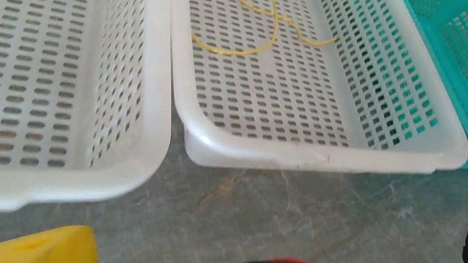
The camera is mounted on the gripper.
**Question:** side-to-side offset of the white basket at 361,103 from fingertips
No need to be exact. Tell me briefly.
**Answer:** 93 mm to the right, more or less.

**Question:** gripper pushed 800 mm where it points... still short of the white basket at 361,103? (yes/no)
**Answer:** no

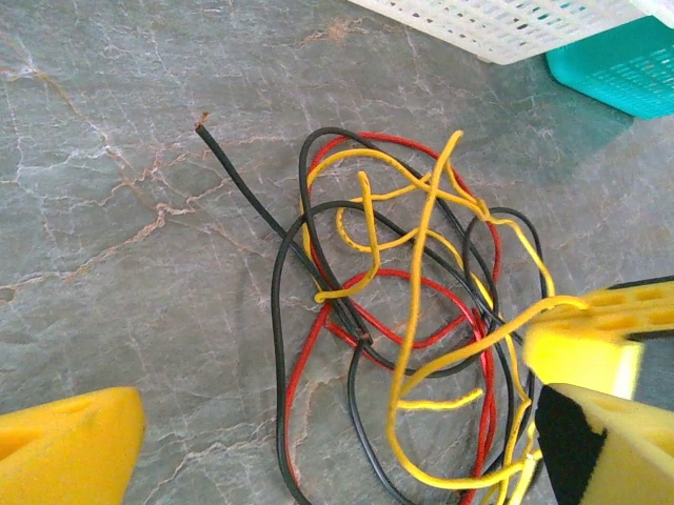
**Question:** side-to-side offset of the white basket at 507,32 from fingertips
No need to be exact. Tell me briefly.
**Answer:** 108 mm to the right, more or less.

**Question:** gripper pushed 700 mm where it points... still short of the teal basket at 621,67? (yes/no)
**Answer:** no

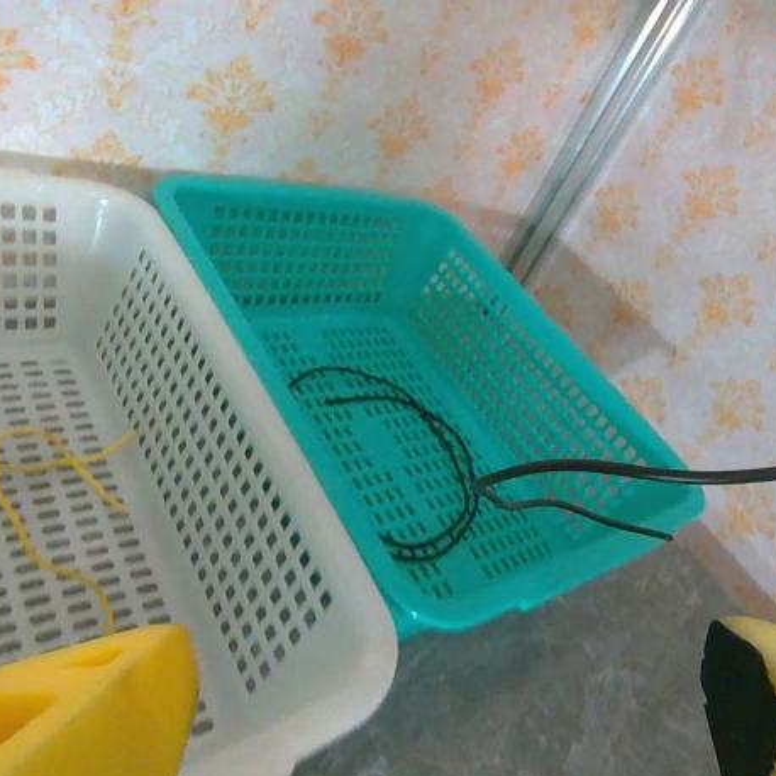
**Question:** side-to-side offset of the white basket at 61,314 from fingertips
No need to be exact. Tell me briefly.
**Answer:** 243 mm to the left, more or less.

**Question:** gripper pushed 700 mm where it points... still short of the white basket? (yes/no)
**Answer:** no

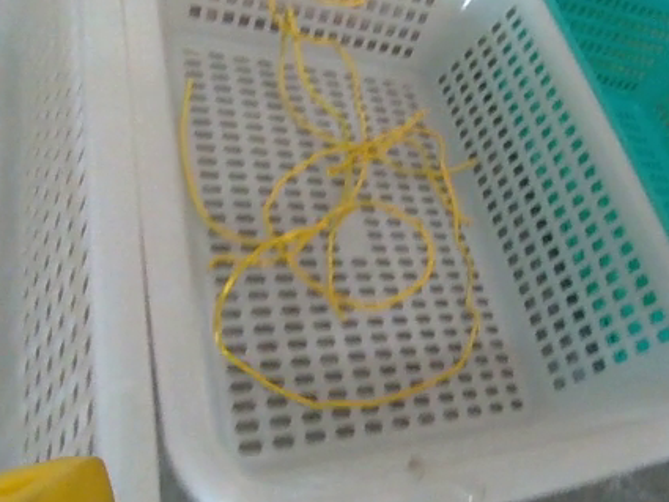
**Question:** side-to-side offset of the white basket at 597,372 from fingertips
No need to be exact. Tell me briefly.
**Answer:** 104 mm to the right, more or less.

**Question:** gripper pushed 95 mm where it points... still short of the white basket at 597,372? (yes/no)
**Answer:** yes

